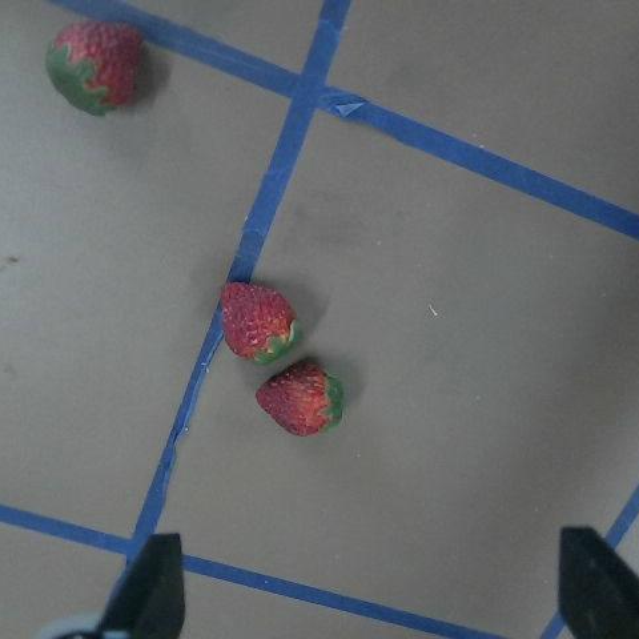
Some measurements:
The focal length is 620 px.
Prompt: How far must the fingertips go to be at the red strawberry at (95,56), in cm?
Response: 18.2

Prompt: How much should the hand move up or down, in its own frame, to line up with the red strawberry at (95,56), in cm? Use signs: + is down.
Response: -14.3

